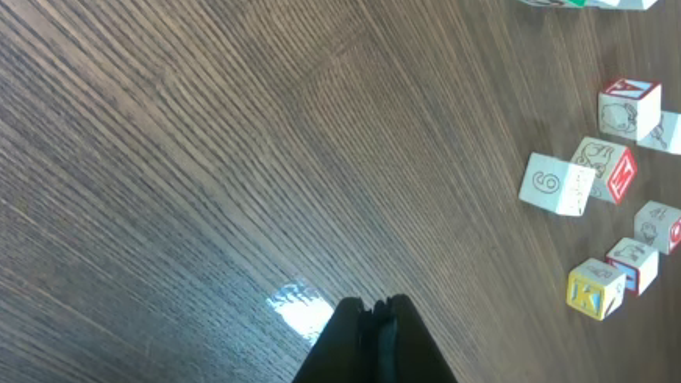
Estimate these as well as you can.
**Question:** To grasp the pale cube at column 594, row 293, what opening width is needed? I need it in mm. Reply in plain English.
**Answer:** The physical width of the pale cube at column 594, row 293 comes out to 42 millimeters.

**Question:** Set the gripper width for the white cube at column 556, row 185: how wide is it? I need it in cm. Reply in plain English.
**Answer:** The breadth of the white cube at column 556, row 185 is about 3.7 centimeters.

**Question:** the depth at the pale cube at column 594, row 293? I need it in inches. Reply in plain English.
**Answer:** The distance between the lens and the pale cube at column 594, row 293 is 14.6 inches.

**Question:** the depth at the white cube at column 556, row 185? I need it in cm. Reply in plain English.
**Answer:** The range from the camera to the white cube at column 556, row 185 is 29.3 centimeters.

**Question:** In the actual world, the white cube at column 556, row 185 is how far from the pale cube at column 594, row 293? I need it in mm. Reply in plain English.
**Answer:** Taking depth into account, the white cube at column 556, row 185 and the pale cube at column 594, row 293 are 128 millimeters apart.

